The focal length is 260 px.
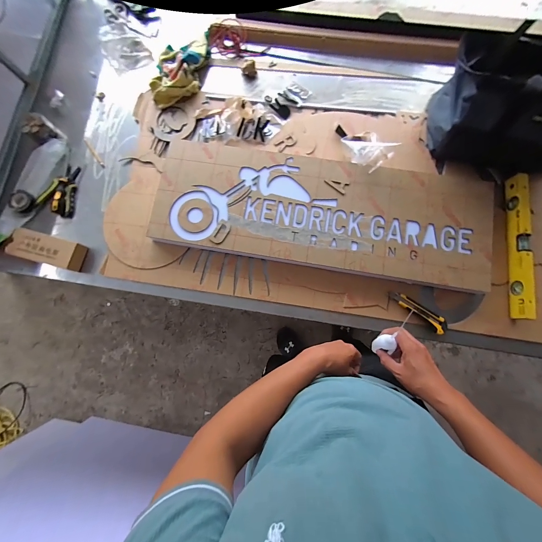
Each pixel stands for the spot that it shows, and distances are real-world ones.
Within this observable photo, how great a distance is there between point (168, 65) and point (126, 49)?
0.680 ft

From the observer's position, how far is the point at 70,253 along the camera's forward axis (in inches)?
29.14

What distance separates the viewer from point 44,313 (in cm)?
148.3

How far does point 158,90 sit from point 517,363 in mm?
2040

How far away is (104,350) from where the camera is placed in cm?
142.8

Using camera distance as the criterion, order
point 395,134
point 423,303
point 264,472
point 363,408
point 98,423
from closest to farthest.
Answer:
point 264,472 → point 363,408 → point 423,303 → point 395,134 → point 98,423

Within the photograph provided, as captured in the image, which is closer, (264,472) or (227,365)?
(264,472)

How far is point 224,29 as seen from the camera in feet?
2.790

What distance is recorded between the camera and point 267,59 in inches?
33.38

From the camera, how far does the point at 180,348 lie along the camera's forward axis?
1440 mm

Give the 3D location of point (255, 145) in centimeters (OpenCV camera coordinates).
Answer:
(-4.9, -38.3, 80.1)

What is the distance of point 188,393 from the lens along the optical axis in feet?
4.620

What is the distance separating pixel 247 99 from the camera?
2.629 feet

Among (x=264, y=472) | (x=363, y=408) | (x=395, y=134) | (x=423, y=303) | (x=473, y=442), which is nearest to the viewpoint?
(x=264, y=472)

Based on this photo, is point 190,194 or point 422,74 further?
point 422,74

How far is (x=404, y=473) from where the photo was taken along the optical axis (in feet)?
0.811

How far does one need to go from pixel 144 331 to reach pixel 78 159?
36.71 inches

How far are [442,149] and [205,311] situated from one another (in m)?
1.240

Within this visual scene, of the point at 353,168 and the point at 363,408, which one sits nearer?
the point at 363,408

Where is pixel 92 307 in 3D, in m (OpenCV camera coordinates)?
(-1.017, 0.209, 1.494)

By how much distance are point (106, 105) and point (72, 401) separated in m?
1.459

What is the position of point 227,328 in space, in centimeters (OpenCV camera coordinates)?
(-23.9, 31.4, 144.5)

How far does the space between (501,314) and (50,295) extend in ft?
6.564
